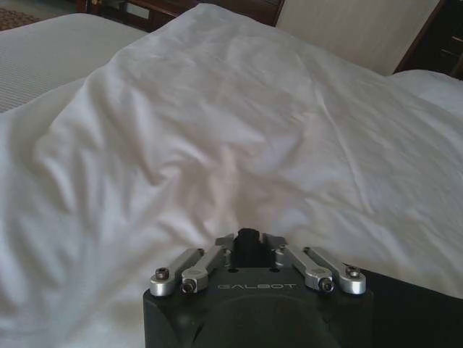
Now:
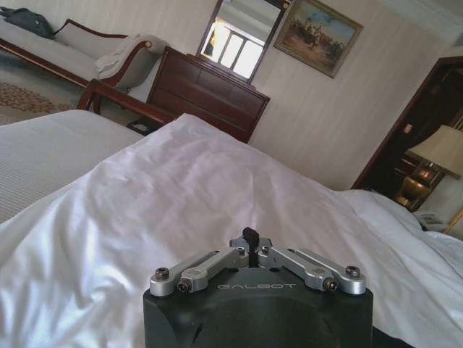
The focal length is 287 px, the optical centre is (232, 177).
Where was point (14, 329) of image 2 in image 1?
[77, 205]
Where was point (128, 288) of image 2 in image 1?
[205, 160]
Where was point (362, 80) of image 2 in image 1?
out of view
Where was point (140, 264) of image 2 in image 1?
[210, 135]
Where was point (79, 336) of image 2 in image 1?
[163, 213]
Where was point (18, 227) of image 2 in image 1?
[45, 103]
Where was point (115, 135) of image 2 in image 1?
[127, 37]
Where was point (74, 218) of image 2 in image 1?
[112, 89]
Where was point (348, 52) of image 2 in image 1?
out of view
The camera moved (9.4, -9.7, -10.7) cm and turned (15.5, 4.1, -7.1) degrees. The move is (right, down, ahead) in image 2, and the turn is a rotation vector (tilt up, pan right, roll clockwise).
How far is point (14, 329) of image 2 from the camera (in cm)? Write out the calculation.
In image 1: (77, 205)
Lens distortion: small
With the camera's turn undone = (77, 205) rotated by (-15.5, -4.1, 7.1) degrees = (32, 267)
Disparity in y = 267 - 329 = -62 px
Pixels from centre = 267 - 177 = 90 px
Depth = (focal length * move down - pixels from centre * move ahead) / disparity = (287 * (-9.7) - 90 * (-10.7)) / (-62) = (-2783.9 - (-963)) / (-62) = -1820.9 / (-62) = 29.4 cm
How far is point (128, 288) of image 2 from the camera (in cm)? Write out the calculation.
In image 1: (205, 160)
Lens distortion: small
With the camera's turn undone = (205, 160) rotated by (-15.5, -4.1, 7.1) degrees = (181, 234)
Disparity in y = 234 - 288 = -54 px
Pixels from centre = 234 - 177 = 57 px
Depth = (focal length * move down - pixels from centre * move ahead) / disparity = (287 * (-9.7) - 57 * (-10.7)) / (-54) = (-2783.9 - (-609.9)) / (-54) = -2174 / (-54) = 40.3 cm
